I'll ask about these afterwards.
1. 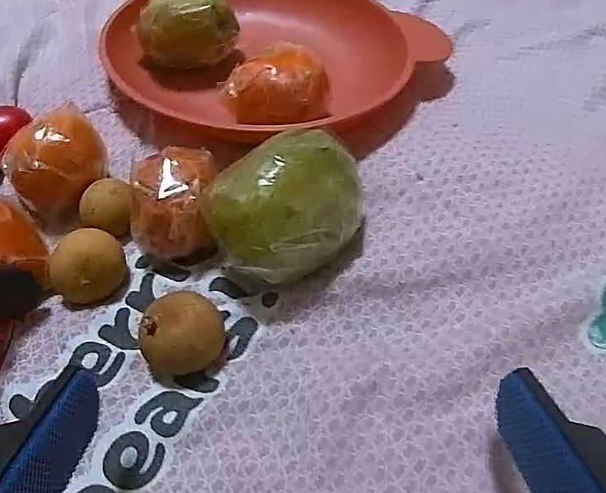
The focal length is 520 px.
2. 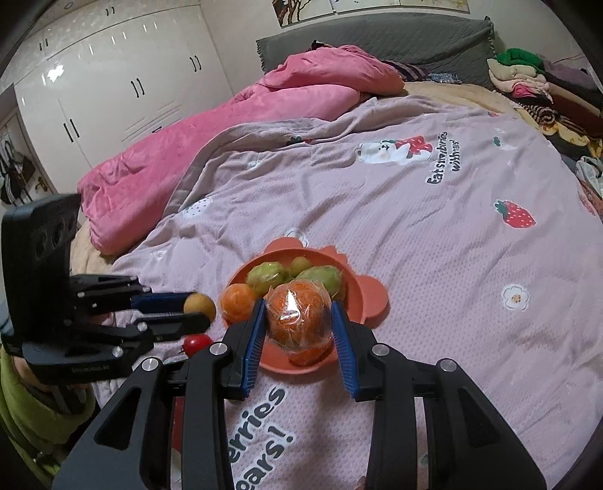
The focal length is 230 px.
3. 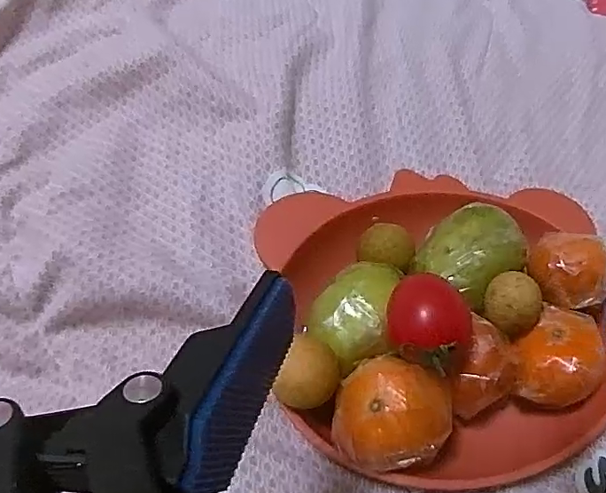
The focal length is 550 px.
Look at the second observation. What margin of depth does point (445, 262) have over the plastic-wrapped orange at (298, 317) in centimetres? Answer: about 9.9 cm
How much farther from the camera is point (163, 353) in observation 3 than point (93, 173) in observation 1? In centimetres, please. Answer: 2.9 cm
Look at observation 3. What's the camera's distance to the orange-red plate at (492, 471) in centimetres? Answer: about 18.7 cm
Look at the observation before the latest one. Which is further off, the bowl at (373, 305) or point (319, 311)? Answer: the bowl at (373, 305)
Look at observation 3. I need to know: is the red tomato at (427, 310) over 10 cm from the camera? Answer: yes
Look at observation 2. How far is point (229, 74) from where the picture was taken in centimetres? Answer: about 208.8 cm
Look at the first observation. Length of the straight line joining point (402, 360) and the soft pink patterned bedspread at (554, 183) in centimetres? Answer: about 9.6 cm
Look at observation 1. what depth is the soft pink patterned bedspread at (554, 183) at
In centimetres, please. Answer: about 17.8 cm
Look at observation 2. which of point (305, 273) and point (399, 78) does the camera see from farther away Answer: point (399, 78)
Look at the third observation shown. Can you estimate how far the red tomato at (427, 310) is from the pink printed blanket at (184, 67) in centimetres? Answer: about 17.9 cm
